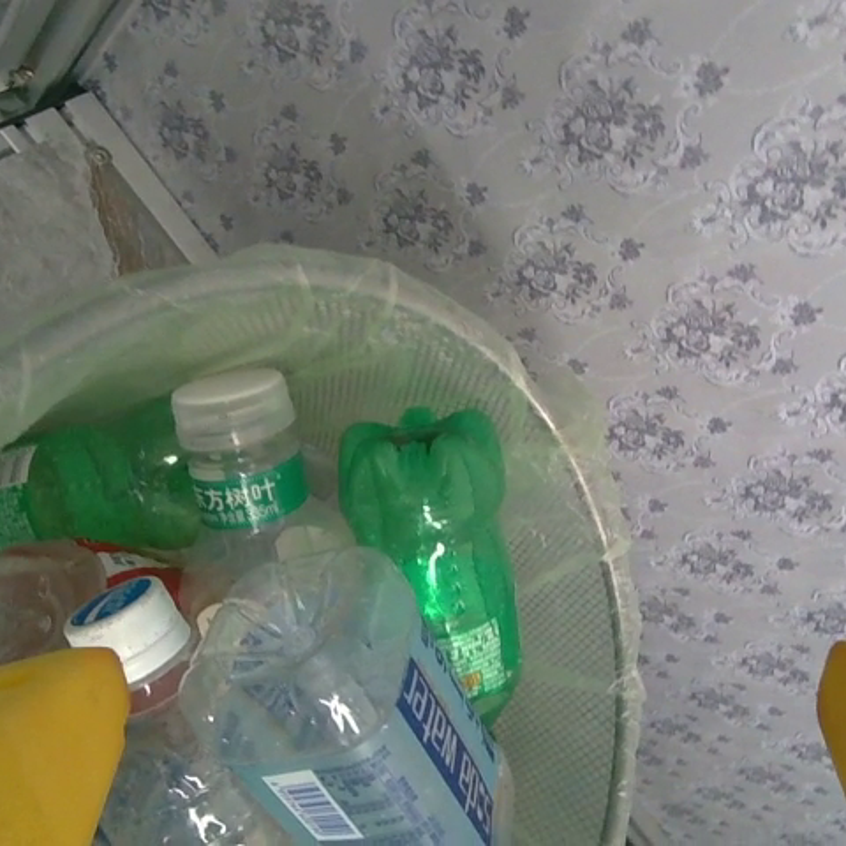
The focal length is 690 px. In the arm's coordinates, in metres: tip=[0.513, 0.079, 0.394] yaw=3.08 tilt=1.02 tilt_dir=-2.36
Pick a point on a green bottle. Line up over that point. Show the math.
Green bottle: at (434, 529)
Where the gripper would land: (18, 631)
Error right in the picture ≈ 0.098 m
Error up in the picture ≈ 0.035 m
Picture right, in the arm's axes = (cos(yaw), sin(yaw)) = (cos(3.08), sin(3.08)) = (-0.998, 0.062)
Picture up, in the arm's axes = (-sin(yaw), cos(yaw)) = (-0.062, -0.998)
Move = error right · picture right + error up · picture up = 0.098 · (-0.998, 0.062) + 0.035 · (-0.062, -0.998) = (-0.100, -0.029) m
Goal = tip + move = (0.513, 0.079) + (-0.100, -0.029) = (0.413, 0.050) m
Distance to move = √((-0.100)² + (-0.029)²) = 0.104 m
Lined up already (within 0.02 m)? 0.104 ≥ 0.02, so no
